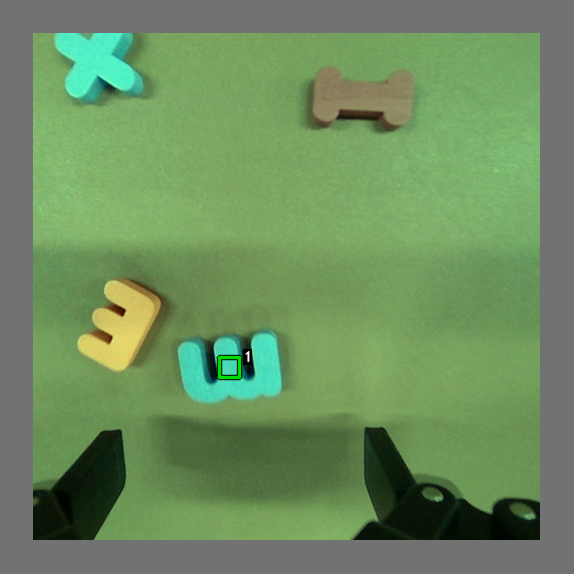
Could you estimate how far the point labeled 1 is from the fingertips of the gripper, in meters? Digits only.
0.035
